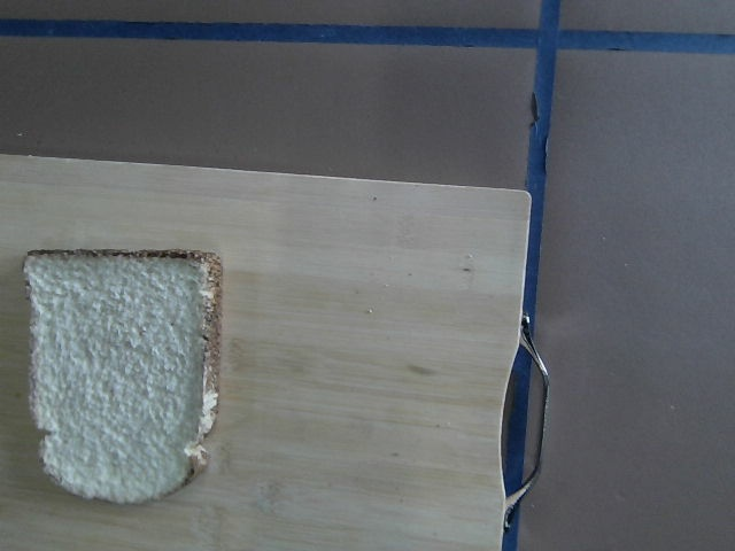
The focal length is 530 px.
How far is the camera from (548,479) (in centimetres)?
29.4

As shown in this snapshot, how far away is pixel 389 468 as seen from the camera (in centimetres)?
29.2

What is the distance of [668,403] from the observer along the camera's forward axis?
0.939ft

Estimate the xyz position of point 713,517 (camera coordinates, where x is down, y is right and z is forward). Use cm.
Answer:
(13.1, 18.6, 28.5)

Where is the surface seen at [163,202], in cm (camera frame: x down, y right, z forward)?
(-4.1, -11.8, 30.5)

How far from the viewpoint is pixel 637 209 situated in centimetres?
28.6

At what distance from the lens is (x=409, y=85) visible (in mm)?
297

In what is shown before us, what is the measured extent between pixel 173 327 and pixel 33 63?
188 mm

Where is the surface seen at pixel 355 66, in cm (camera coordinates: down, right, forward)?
(-11.8, -0.8, 30.0)

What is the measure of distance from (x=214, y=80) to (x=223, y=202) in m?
0.073

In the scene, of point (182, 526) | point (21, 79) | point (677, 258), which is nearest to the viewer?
point (677, 258)

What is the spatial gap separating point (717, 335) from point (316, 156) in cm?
23.9

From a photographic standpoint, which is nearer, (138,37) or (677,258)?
(677,258)

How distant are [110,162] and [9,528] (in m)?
0.228

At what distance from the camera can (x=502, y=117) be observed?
0.292 m

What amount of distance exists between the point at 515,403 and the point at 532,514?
63 millimetres

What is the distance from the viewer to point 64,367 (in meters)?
0.302

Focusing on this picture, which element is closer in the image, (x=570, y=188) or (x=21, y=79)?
(x=570, y=188)

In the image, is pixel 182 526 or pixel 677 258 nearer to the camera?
pixel 677 258

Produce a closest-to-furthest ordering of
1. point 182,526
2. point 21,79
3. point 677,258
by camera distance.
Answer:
point 677,258 < point 182,526 < point 21,79

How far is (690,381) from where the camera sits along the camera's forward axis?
28.5 centimetres

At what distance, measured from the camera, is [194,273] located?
0.975 feet

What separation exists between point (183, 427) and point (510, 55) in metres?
0.277
